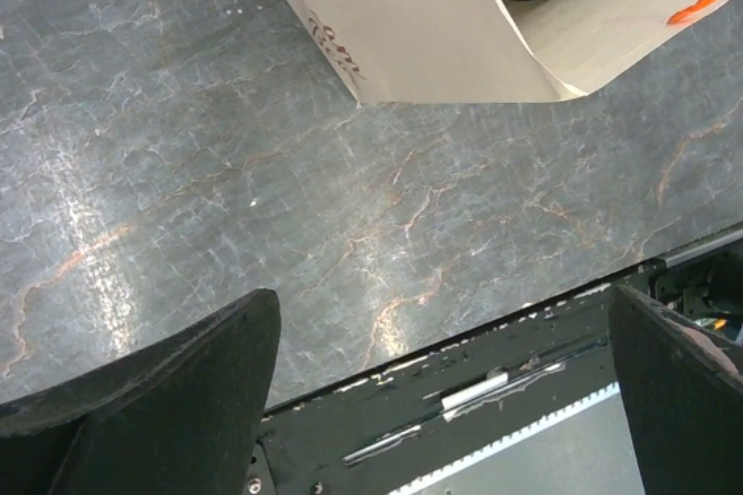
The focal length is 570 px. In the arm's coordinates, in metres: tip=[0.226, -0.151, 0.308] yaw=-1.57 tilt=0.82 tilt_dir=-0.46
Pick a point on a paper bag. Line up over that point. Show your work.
Paper bag: pixel (426, 41)
Where the gripper would land: (266, 194)
Offset right in the picture ≈ 0.047 m
Offset up in the picture ≈ 0.084 m
Picture right, in the arm's axes = (cos(yaw), sin(yaw)) = (cos(-1.57), sin(-1.57)) = (0.001, -1.000)
Picture up, in the arm's axes = (-sin(yaw), cos(yaw)) = (1.000, 0.001)
Move = offset right · picture right + offset up · picture up = 0.047 · (0.001, -1.000) + 0.084 · (1.000, 0.001) = (0.084, -0.047) m
New position = tip + move = (0.226, -0.151) + (0.084, -0.047) = (0.310, -0.198) m
Distance to move = √(0.084² + (-0.047)²) = 0.096 m
Already lined up (within 0.02 m)? 0.096 ≥ 0.02, so no
